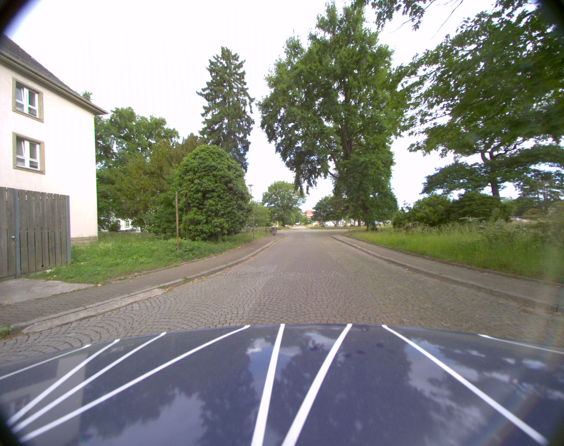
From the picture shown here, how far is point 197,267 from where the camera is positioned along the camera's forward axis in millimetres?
7900

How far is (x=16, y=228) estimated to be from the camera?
18.3 feet

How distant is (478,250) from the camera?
23.7 feet

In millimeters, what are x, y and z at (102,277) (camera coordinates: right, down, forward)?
(-5350, 1545, 5862)

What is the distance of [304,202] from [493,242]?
66.0 metres

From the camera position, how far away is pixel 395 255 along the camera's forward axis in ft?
31.2

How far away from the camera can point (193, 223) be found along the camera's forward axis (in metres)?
12.1

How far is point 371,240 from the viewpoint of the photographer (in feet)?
48.2

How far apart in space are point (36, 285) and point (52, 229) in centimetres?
187

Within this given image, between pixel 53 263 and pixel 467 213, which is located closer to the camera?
pixel 53 263

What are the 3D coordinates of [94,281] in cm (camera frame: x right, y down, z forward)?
(-540, 160, 569)

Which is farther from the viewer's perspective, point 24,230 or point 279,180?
point 279,180

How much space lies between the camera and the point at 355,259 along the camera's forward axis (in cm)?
957

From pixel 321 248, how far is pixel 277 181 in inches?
2612

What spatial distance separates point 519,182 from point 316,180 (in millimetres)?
24870

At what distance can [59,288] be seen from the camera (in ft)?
17.6

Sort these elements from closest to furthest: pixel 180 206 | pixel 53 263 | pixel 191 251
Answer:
pixel 53 263, pixel 191 251, pixel 180 206

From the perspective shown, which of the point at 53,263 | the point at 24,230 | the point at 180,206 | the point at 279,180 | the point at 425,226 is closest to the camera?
the point at 24,230

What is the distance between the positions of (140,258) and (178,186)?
668cm

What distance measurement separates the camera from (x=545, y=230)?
7732 millimetres

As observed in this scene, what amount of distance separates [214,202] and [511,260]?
1301 centimetres

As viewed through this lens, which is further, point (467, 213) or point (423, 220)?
point (423, 220)

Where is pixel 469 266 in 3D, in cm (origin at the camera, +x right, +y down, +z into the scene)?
(590, 131, 628)
